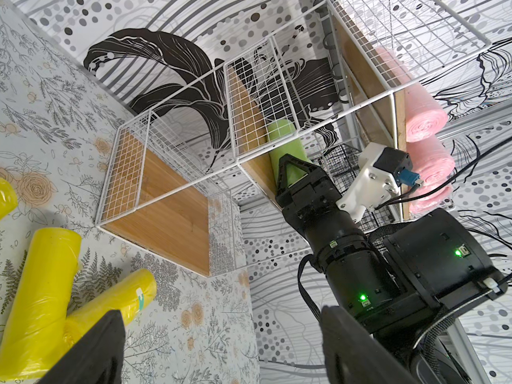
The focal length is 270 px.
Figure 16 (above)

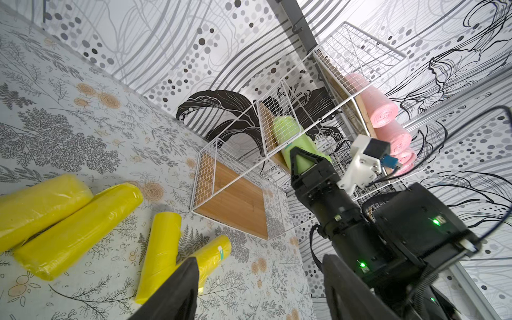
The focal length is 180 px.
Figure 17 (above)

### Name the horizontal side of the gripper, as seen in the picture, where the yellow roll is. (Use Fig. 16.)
Left

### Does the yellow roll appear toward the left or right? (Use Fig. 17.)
Left

